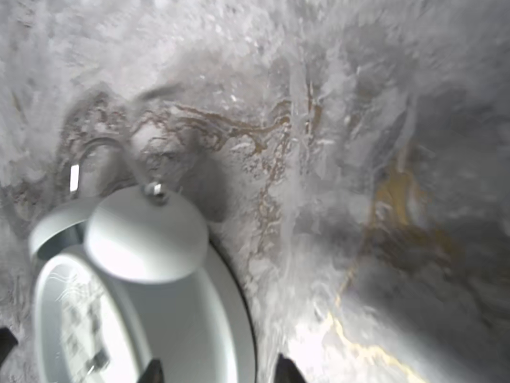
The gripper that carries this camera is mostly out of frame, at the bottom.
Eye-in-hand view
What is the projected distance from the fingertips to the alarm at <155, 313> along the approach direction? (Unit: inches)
1.2
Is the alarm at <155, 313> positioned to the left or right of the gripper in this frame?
left
